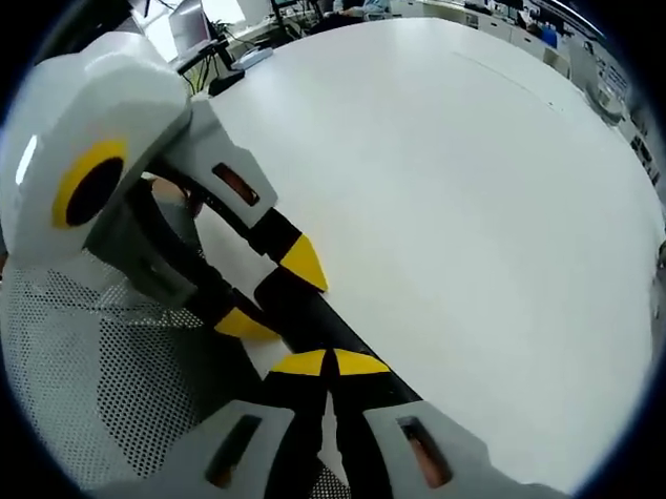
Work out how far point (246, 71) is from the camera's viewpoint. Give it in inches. 15.6 inches.
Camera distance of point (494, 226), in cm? 14.6 centimeters.
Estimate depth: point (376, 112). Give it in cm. 22.0 centimeters.
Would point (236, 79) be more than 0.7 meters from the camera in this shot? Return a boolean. False
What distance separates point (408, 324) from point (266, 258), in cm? 12.0 centimeters.
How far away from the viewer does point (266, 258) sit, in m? 0.177 meters.
